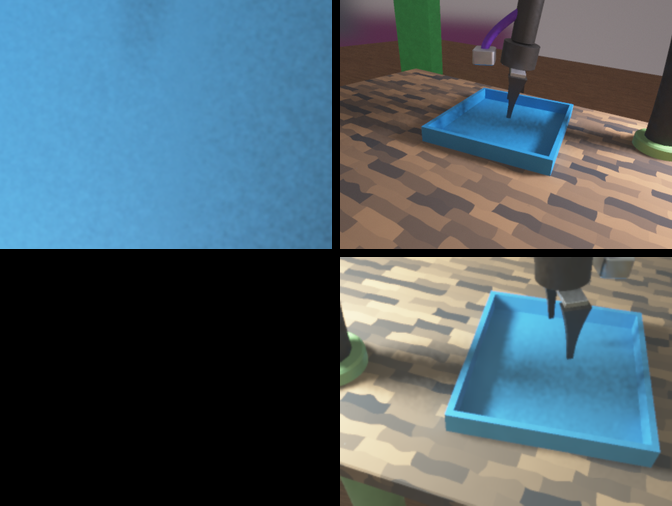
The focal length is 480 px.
Input: How much distance lies between the spot at (x=99, y=178) and the tray at pixel (x=222, y=128), point to point?
Output: 3.5cm
Input: How far away does the spot at (x=99, y=178) sit from the point where this was shot?
Output: 12.9cm
Input: What's the depth to the tray at pixel (x=222, y=128)?
Output: 12.5cm
Input: Check whether the distance from the camera to the spot at (x=220, y=103) exceeds 21cm. Yes or no?
Output: no
Input: What distance separates the spot at (x=69, y=48) from the spot at (x=310, y=162)?
Output: 6.9cm
Input: is the spot at (x=69, y=48) closer than 30cm to the camera
Yes or no?
Output: yes
Input: distance from the spot at (x=209, y=26) to the spot at (x=238, y=210)?
Output: 4.8cm
Input: From the camera, how far is the spot at (x=270, y=184)?
Output: 12.4cm
